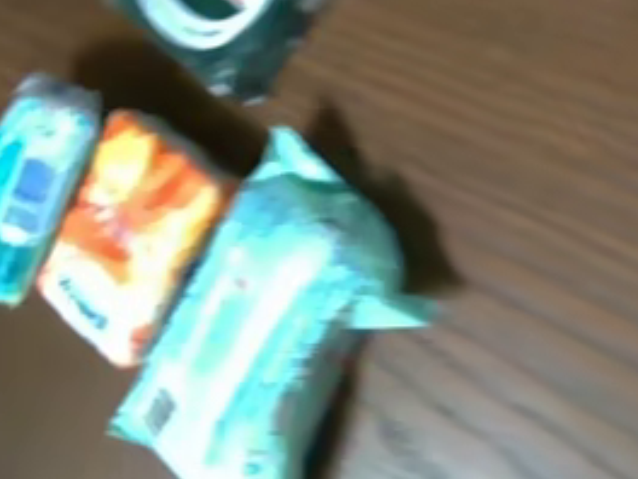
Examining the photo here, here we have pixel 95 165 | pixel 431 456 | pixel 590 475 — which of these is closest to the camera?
pixel 590 475

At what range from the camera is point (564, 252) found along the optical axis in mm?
226

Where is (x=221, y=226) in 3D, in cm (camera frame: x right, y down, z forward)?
(-3.1, -0.4, 25.5)

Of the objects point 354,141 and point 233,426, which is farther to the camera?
point 354,141

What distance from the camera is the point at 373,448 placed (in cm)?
25.2

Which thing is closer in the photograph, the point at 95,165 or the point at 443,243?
the point at 443,243

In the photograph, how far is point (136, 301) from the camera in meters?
0.264

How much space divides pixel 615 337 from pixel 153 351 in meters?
0.149

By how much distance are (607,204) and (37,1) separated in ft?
0.791

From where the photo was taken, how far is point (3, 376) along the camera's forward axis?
333mm

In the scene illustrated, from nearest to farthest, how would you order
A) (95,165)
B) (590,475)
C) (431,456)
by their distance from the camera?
(590,475)
(431,456)
(95,165)

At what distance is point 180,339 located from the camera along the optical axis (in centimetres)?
26.0

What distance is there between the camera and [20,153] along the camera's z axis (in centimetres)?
26.9

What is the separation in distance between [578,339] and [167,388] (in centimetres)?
13.2

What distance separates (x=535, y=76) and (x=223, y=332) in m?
0.123

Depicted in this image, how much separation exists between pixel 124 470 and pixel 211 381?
3.18 inches

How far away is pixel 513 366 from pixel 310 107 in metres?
0.109

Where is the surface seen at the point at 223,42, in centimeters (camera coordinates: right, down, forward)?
(-3.0, -6.3, 25.7)

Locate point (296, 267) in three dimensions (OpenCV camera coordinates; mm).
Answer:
(-6, 8, 232)

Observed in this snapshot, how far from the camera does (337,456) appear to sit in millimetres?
259

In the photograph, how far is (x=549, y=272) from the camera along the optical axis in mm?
228

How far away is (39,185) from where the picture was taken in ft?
0.889

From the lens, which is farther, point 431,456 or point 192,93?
point 192,93
